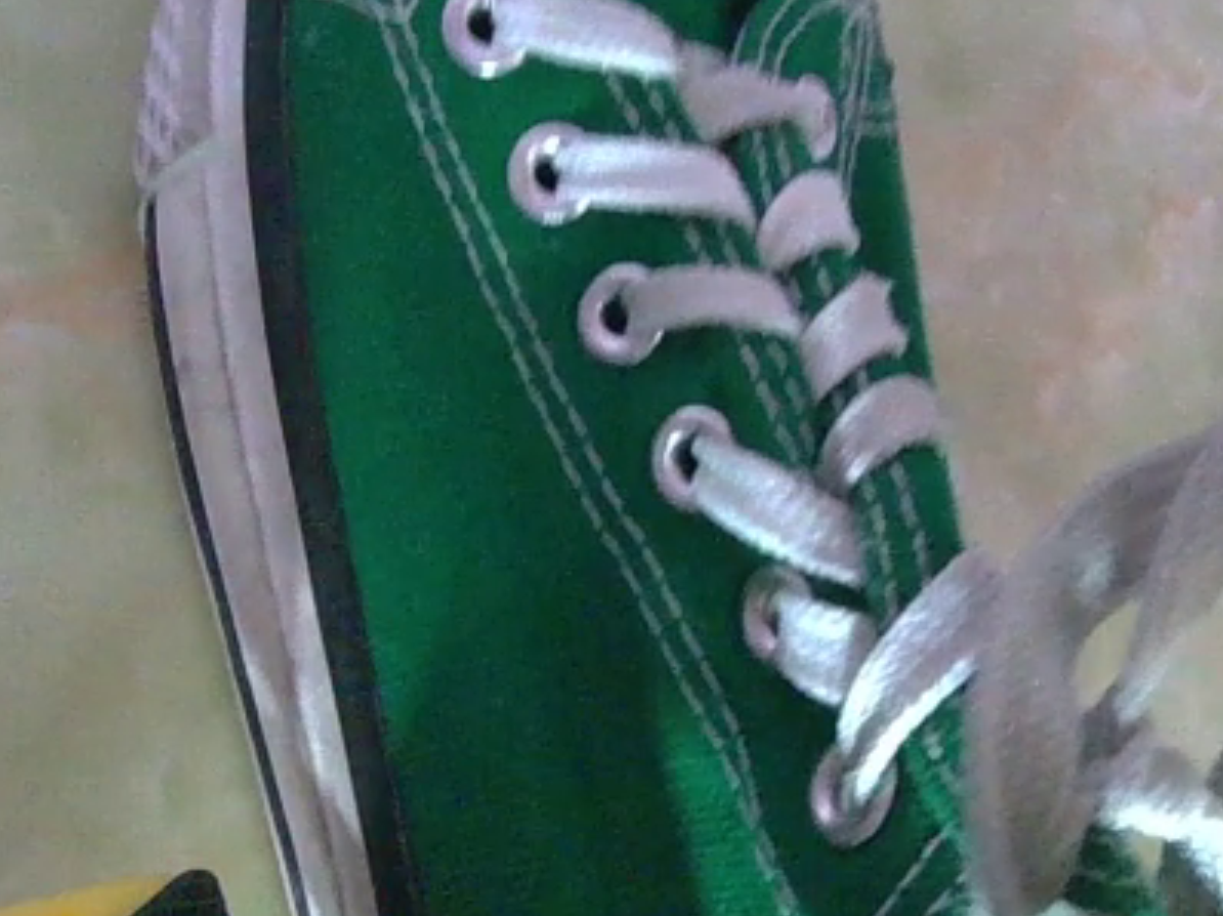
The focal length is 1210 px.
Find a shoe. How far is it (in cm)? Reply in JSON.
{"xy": [591, 573], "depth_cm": 11.4}
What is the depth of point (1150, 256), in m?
0.240
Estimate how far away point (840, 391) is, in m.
0.110
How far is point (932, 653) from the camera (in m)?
0.096
